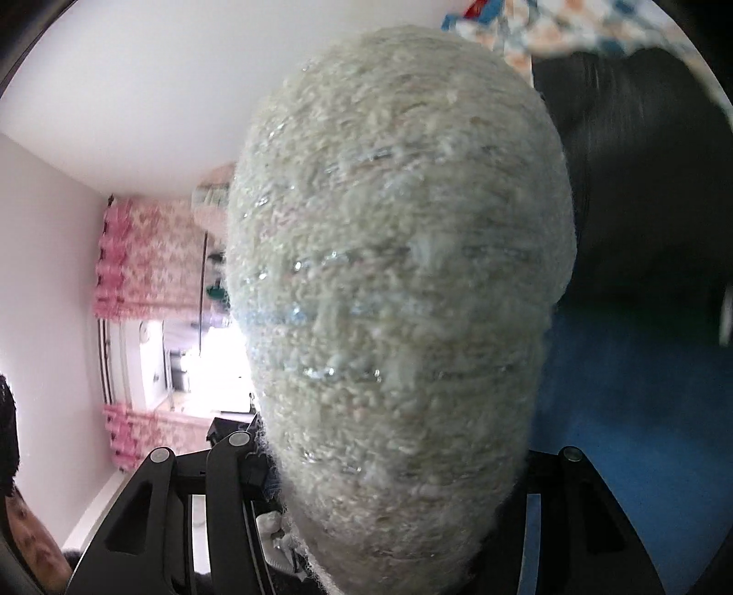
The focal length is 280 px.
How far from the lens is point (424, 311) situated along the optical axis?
0.052 m

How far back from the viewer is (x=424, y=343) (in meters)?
0.053
